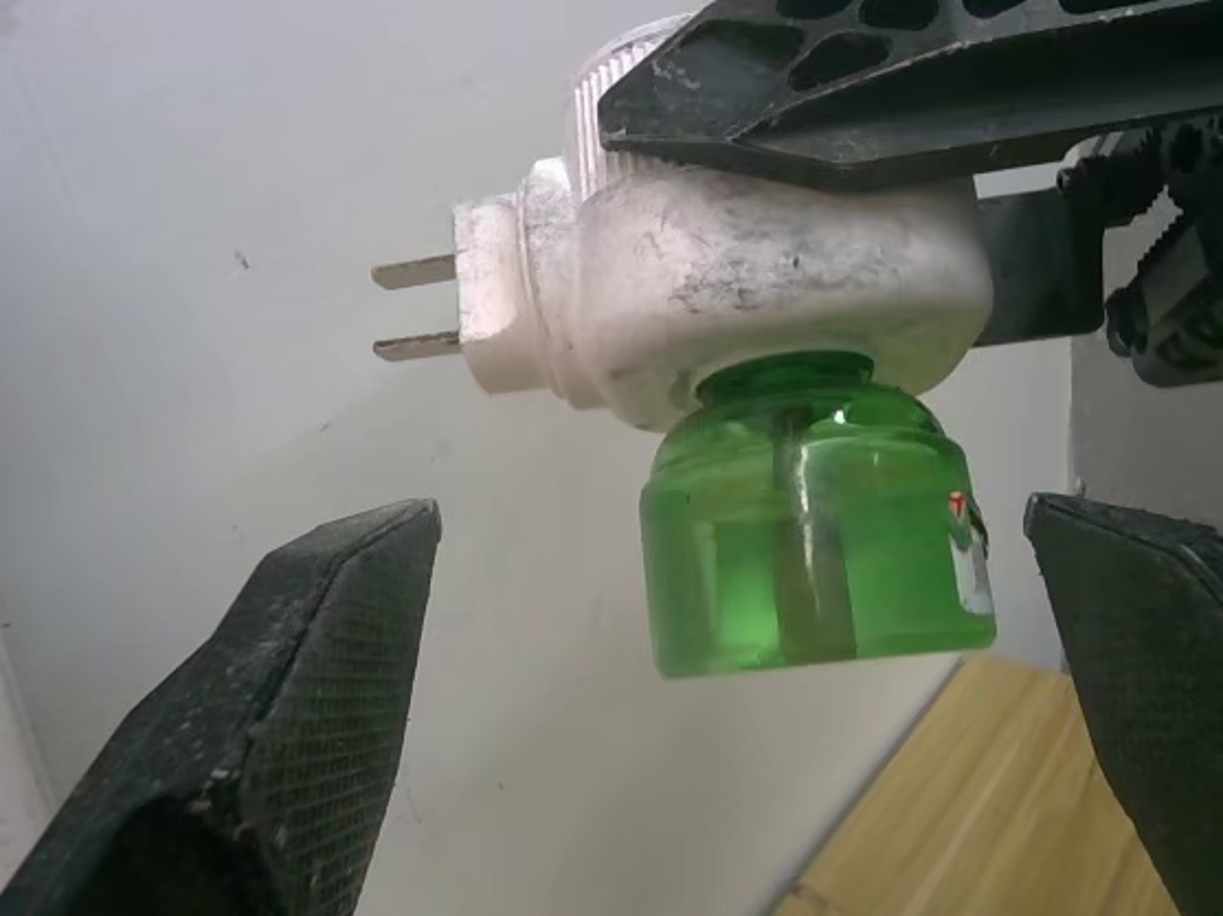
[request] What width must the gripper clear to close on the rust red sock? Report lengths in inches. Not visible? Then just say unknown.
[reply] unknown
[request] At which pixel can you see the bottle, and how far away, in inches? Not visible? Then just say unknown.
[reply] (820, 512), 3.9 in
